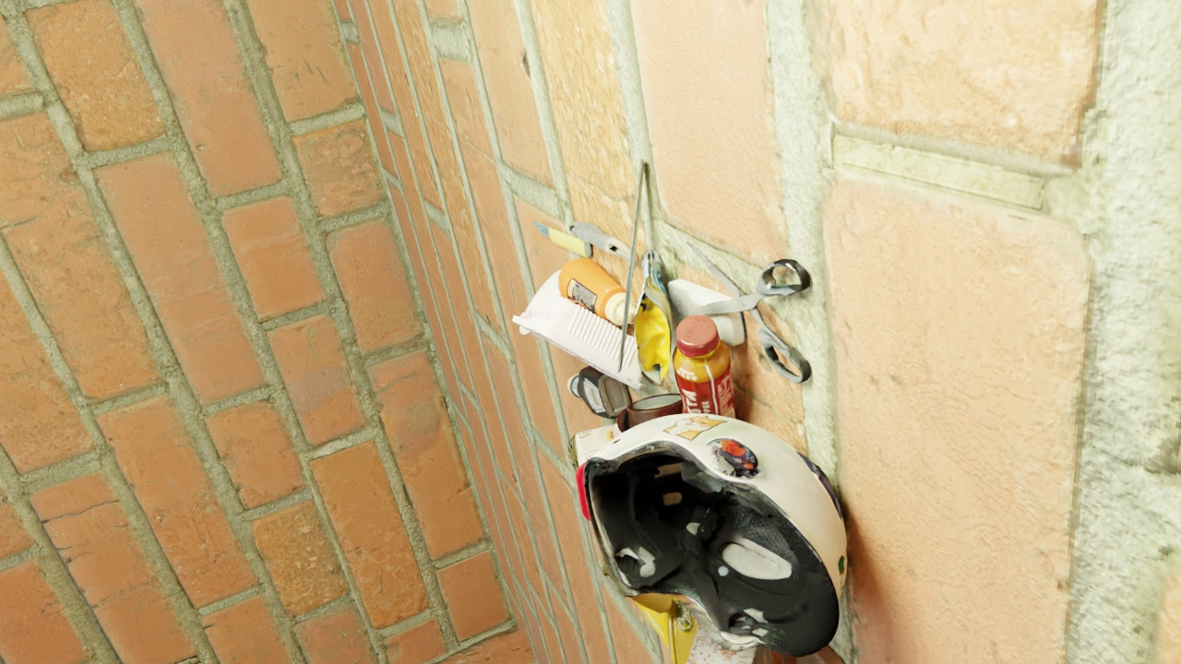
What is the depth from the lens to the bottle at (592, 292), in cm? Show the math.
Opposite edges: (558, 273), (624, 310)
True size parallel to the image plane ~ 10.0 cm
Apparent size = sqrt((624 - 558)**2 + (310 - 273)**2) = 76 px
Focal length ~ 850 px
Distance from the camera = focal length * true size / apparent size = 850 * 10.0 / 76 = 111.8 cm
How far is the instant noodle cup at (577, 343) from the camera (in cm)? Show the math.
Opposite edges: (512, 317), (642, 382)
True size parallel to the image plane ~ 19.1 cm
Apparent size = sqrt((642 - 512)**2 + (382 - 317)**2) = 145 px
Distance from the camera = focal length * true size / apparent size = 850 * 19.1 / 145 = 112.0 cm
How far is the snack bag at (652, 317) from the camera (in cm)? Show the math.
Opposite edges: (654, 251), (654, 381)
True size parallel to the image plane ~ 14.1 cm
Apparent size = 381 - 251 = 130 px
Distance from the camera = focal length * true size / apparent size = 850 * 14.1 / 130 = 92.2 cm
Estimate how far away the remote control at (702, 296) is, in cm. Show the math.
Opposite edges: (668, 290), (745, 328)
True size parallel to the image plane ~ 9.0 cm
Apparent size = sqrt((745 - 668)**2 + (328 - 290)**2) = 86 px
Distance from the camera = focal length * true size / apparent size = 850 * 9.0 / 86 = 89.0 cm
